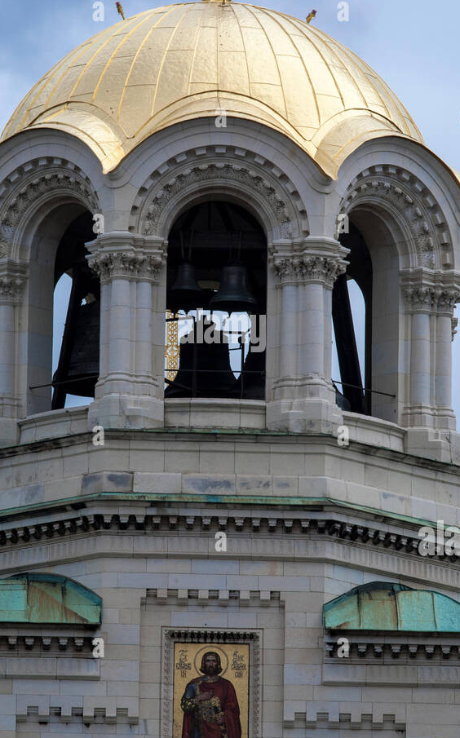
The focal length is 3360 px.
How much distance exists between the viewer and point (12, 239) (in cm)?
5590

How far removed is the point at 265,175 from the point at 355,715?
9048 millimetres

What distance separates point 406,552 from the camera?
53.7 meters

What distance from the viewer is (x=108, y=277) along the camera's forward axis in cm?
5418

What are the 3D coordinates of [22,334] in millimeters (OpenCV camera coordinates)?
(-3440, -568, 55679)

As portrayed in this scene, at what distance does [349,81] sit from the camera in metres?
56.9

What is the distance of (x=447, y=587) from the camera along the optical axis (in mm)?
54259

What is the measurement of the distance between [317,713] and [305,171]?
898cm

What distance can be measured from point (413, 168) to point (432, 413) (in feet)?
13.3

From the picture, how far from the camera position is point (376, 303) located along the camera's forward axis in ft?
186

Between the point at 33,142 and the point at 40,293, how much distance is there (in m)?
2.59

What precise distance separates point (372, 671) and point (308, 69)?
10.8 metres

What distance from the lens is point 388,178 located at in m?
55.6

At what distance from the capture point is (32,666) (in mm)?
51525

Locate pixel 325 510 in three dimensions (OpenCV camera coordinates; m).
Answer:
(1.50, 2.22, 52.54)

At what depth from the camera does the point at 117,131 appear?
55.3m

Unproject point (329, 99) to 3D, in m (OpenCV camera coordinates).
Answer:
(1.67, -4.50, 56.19)

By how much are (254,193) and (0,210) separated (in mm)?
4396
